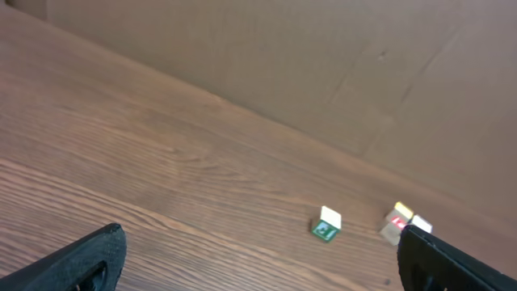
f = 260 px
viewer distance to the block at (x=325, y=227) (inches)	13.8
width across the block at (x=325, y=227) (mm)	33
